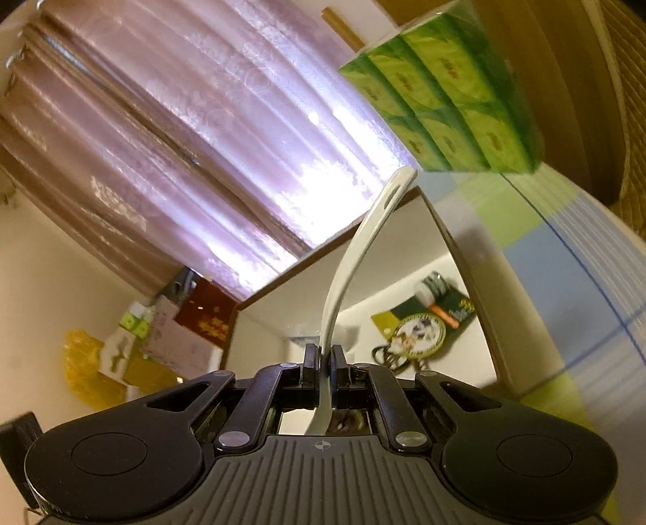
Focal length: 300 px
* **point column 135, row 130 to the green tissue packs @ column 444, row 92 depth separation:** 77.8 cm
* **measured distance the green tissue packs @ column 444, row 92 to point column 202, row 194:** 129.3 cm
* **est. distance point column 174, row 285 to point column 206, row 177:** 59.9 cm
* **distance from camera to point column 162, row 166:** 125.2 cm
